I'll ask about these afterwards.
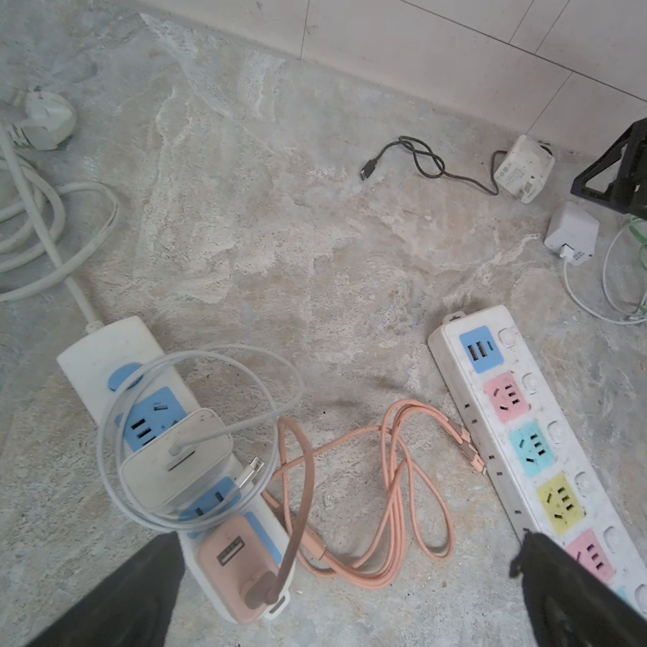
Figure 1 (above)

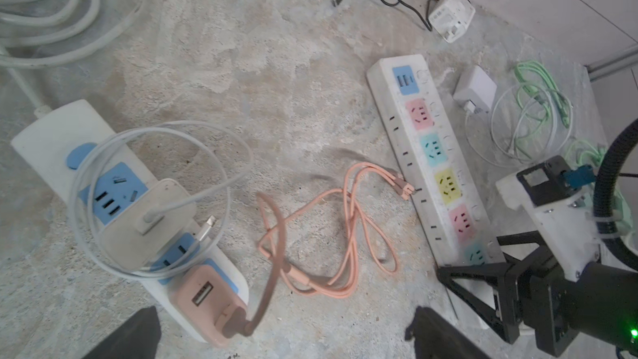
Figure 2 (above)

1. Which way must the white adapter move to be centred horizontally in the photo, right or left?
Left.
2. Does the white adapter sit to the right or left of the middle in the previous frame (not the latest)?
Right.
